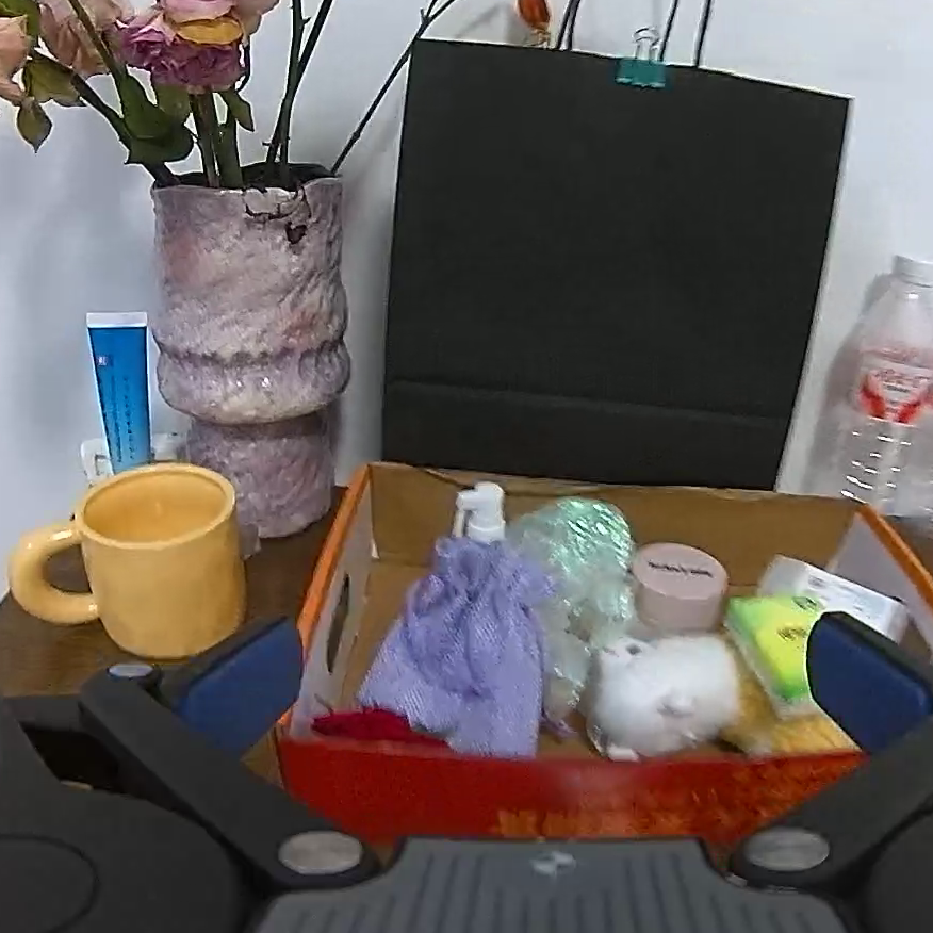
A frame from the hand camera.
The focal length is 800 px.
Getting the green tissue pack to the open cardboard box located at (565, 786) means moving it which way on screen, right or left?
left

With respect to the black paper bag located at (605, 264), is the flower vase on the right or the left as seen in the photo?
left

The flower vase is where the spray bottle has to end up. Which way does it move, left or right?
left

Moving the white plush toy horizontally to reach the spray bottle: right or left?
left

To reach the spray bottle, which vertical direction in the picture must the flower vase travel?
down

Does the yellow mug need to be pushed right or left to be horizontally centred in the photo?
right

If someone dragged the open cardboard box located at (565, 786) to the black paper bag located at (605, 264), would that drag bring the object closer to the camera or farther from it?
farther

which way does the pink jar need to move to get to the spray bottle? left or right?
left

